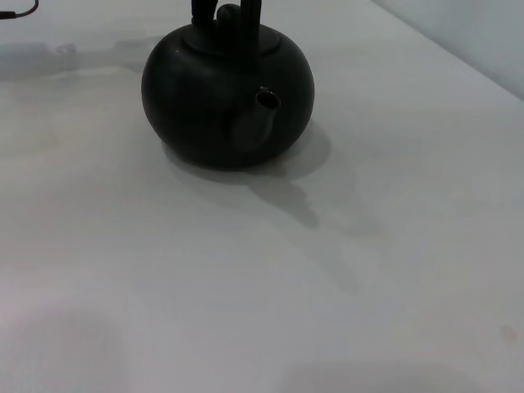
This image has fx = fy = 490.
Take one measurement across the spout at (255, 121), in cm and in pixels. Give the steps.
Real size ≈ 2.1 cm
Edge pixels: (245, 113), (270, 133)
Apparent size = sqrt((270 - 245)^2 + (133 - 113)^2) = 32 px
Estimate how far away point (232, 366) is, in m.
0.240
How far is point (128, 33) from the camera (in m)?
0.564
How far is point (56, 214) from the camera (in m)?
0.318
